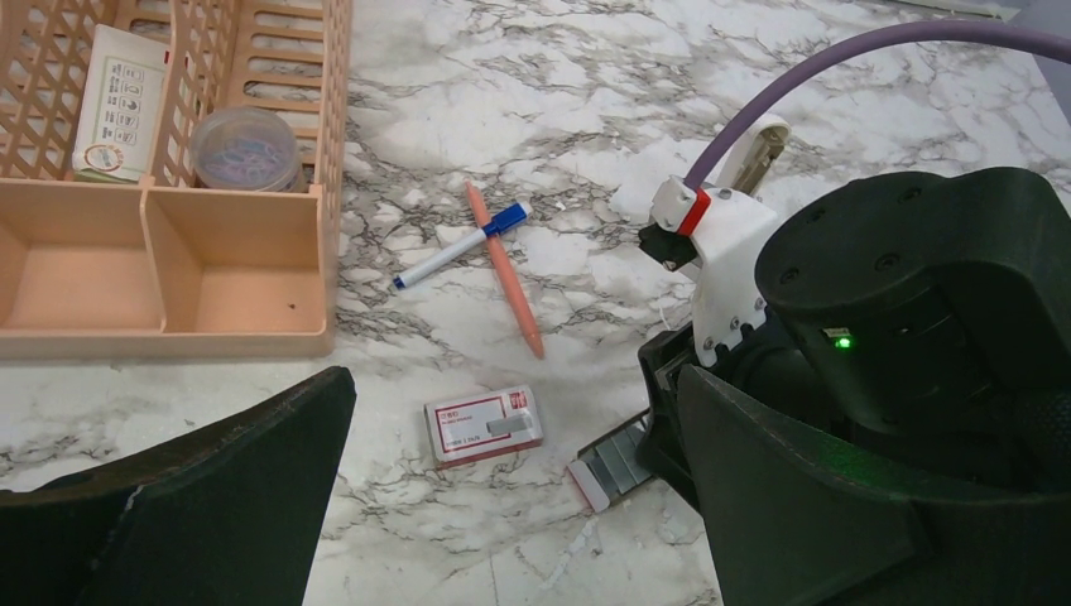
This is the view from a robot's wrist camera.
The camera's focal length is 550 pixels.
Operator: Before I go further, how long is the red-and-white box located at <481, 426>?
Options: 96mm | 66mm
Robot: 66mm
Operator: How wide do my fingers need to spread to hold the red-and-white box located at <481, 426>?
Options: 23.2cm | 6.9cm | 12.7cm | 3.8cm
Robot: 3.8cm
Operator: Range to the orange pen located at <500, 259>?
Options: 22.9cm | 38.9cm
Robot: 38.9cm
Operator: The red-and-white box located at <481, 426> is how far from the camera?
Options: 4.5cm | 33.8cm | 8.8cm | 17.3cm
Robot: 33.8cm
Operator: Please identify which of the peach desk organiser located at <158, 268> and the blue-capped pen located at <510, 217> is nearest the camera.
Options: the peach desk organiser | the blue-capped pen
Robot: the peach desk organiser
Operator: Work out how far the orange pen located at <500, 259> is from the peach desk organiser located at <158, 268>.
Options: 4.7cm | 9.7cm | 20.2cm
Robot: 20.2cm
